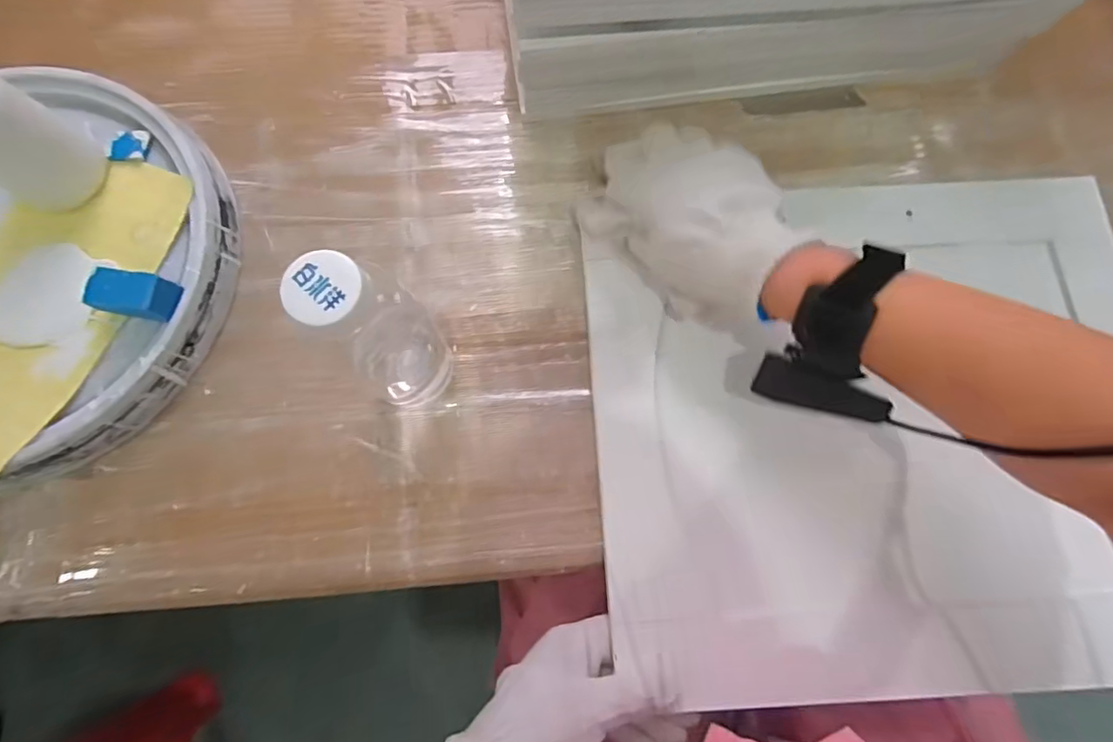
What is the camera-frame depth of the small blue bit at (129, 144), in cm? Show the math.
Edges: (109, 146), (150, 146)
Real size across the line of sight: about 3.0 cm
Size in pixels = 150 - 109 = 41 px
Focal length: about 550 px
Depth = focal length * real size / size in pixels = 550 * 3.0 / 41 = 40.2 cm
